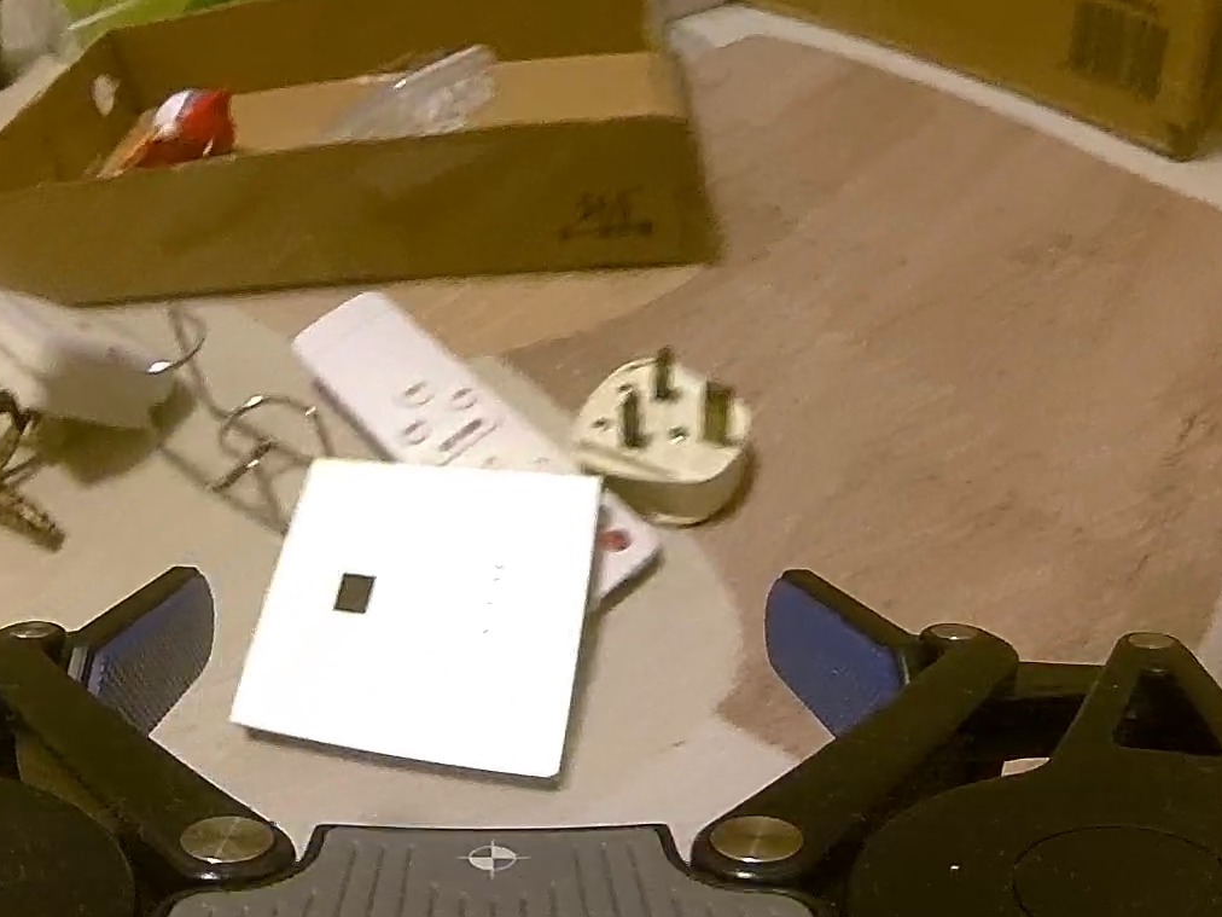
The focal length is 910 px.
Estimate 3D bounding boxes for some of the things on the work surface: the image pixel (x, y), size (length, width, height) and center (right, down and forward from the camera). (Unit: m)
white power adapter: [670, 440], [0.051, 0.045, 0.030], [0.015, -0.007, 0.270] m

